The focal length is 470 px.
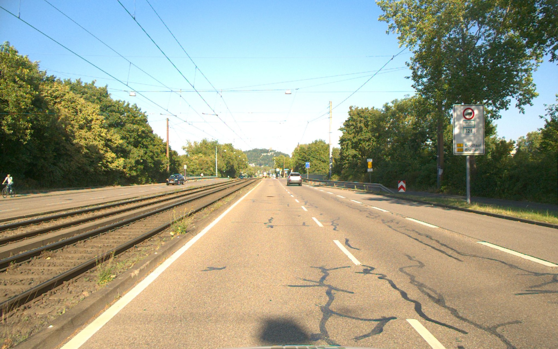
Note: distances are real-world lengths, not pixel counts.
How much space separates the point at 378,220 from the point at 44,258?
10435 mm

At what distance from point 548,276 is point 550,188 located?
20.5m

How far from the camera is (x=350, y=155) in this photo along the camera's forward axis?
6608cm

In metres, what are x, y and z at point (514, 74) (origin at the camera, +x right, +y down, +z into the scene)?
(15.65, -6.30, 31.82)

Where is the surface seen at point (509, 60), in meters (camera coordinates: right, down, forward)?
(14.01, -6.59, 29.11)

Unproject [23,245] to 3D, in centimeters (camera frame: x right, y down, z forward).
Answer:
(-536, 145, 965)

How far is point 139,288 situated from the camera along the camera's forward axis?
6.28 metres

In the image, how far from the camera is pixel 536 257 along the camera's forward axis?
8.96 m

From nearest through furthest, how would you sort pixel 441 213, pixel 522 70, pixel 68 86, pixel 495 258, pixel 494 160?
pixel 495 258 < pixel 441 213 < pixel 494 160 < pixel 522 70 < pixel 68 86

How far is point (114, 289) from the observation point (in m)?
5.73

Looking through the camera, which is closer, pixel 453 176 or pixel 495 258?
pixel 495 258

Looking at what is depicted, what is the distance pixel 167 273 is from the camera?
728 cm

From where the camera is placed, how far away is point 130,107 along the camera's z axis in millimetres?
75016

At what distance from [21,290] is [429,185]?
35882mm

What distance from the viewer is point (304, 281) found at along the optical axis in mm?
6744

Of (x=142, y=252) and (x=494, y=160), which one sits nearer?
(x=142, y=252)

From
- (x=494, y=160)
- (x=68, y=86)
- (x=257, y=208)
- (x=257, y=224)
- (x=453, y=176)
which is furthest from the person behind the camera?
(x=68, y=86)

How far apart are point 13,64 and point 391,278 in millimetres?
37965

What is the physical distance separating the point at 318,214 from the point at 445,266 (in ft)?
32.9

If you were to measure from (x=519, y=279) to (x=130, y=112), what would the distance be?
235 feet

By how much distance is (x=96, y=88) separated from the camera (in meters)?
70.7

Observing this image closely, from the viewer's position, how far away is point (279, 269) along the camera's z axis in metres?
7.58
